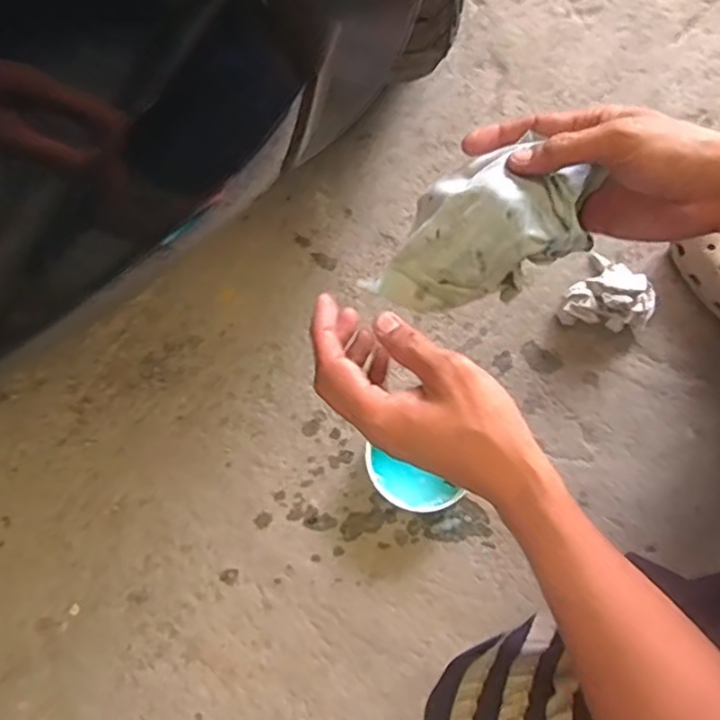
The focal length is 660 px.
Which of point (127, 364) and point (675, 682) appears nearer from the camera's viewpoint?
point (675, 682)

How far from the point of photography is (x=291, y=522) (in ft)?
2.40

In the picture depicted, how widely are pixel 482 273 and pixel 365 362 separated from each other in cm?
9.9

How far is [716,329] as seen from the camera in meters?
0.77

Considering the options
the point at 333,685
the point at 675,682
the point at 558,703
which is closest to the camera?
the point at 675,682

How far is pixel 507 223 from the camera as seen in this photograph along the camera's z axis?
0.41 meters

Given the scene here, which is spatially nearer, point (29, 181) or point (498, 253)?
point (29, 181)

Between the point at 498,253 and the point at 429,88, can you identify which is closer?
the point at 498,253

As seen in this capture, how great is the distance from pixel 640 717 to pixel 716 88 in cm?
79.5

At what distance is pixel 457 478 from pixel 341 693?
1.412 feet

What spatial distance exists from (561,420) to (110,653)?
0.56m

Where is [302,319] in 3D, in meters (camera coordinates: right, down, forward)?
(-0.069, -0.049, 0.789)

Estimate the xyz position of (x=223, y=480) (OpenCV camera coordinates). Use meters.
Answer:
(-0.153, 0.135, 0.740)

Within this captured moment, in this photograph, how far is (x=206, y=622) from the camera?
28.11 inches

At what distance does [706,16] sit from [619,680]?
87.2 centimetres

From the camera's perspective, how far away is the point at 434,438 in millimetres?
366

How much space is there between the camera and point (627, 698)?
0.34m

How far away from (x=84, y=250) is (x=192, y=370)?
37.5 centimetres

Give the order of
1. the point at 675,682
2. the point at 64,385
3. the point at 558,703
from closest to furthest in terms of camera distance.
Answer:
the point at 675,682
the point at 558,703
the point at 64,385

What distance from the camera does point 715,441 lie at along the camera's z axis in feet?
2.43

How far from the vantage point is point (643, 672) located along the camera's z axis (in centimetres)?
34.0

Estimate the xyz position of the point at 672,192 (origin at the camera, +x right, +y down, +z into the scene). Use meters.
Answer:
(0.187, -0.100, 0.394)

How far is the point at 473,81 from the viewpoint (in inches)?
33.66
